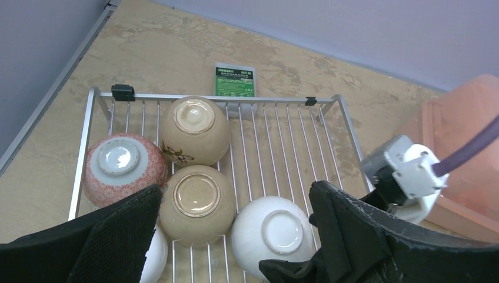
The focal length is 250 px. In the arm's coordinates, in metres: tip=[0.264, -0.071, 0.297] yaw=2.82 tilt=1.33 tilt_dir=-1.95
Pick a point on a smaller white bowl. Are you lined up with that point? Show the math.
Smaller white bowl: at (272, 234)
Spot straight below the gripper: (211, 238)
Gap right in the image ≈ 0.072 m
Gap up in the image ≈ 0.002 m
Image right, in the arm's axes = (cos(yaw), sin(yaw)) = (cos(2.82), sin(2.82)) = (-0.949, 0.316)
Image up, in the arm's axes = (-sin(yaw), cos(yaw)) = (-0.316, -0.949)
Move = gap right × image right + gap up × image up = 0.072 × (-0.949, 0.316) + 0.002 × (-0.316, -0.949) = (-0.069, 0.021) m
Goal = tip + move = (0.264, -0.071) + (-0.069, 0.021) = (0.195, -0.050) m
Distance to move = √((-0.069)² + 0.021²) = 0.072 m
Lined up (within 0.02 m)? 0.072 ≥ 0.02, so no
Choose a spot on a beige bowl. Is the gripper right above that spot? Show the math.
Beige bowl: at (195, 130)
Spot straight below the gripper: (211, 238)
Gap right in the image ≈ -0.036 m
Gap up in the image ≈ 0.138 m
Image right, in the arm's axes = (cos(yaw), sin(yaw)) = (cos(2.82), sin(2.82)) = (-0.949, 0.316)
Image up, in the arm's axes = (-sin(yaw), cos(yaw)) = (-0.316, -0.949)
Move = gap right × image right + gap up × image up = -0.036 × (-0.949, 0.316) + 0.138 × (-0.316, -0.949) = (-0.009, -0.142) m
Goal = tip + move = (0.264, -0.071) + (-0.009, -0.142) = (0.255, -0.213) m
Distance to move = √((-0.009)² + (-0.142)²) = 0.142 m
Lined up (within 0.02 m)? 0.142 ≥ 0.02, so no
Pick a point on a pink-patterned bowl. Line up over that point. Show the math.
Pink-patterned bowl: at (125, 165)
Spot straight below the gripper: (211, 238)
Gap right in the image ≈ -0.116 m
Gap up in the image ≈ 0.080 m
Image right, in the arm's axes = (cos(yaw), sin(yaw)) = (cos(2.82), sin(2.82)) = (-0.949, 0.316)
Image up, in the arm's axes = (-sin(yaw), cos(yaw)) = (-0.316, -0.949)
Move = gap right × image right + gap up × image up = -0.116 × (-0.949, 0.316) + 0.080 × (-0.316, -0.949) = (0.085, -0.113) m
Goal = tip + move = (0.264, -0.071) + (0.085, -0.113) = (0.349, -0.184) m
Distance to move = √(0.085² + (-0.113)²) = 0.141 m
Already lined up (within 0.02 m)? 0.141 ≥ 0.02, so no
